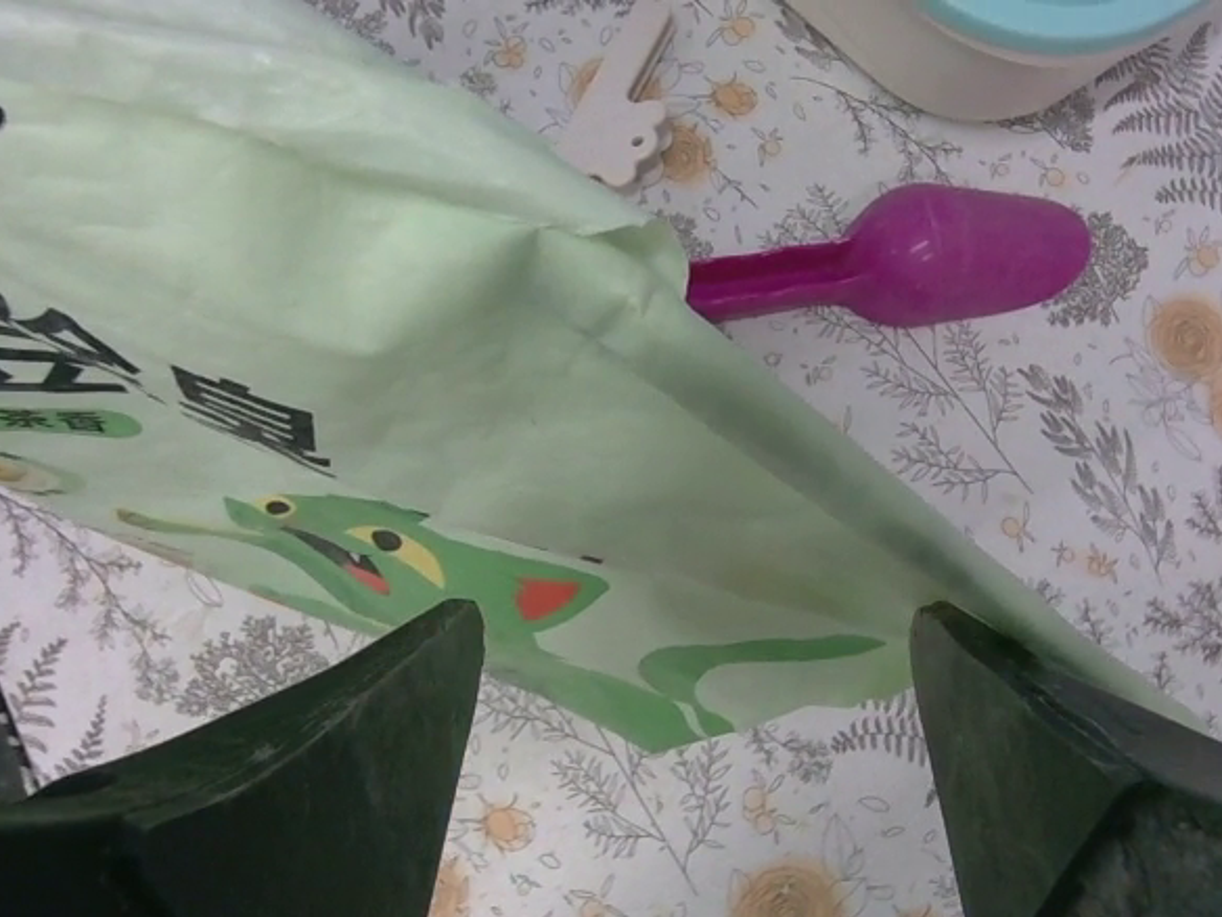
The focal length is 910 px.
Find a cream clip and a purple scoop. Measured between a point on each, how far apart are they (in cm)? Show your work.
Cream clip: pixel (622, 103), depth ≈ 39.9 cm
Purple scoop: pixel (936, 256), depth ≈ 36.7 cm
Gap in the image plane ≈ 15.1 cm
Depth gap = 39.9 − 36.7 = 3.2 cm
Straight-line distance = √(gap in the image plane² + depth gap²) = √(15.1² + 3.2²) = 15.4 cm
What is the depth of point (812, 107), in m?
0.421
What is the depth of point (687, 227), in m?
0.406
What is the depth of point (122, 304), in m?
0.114
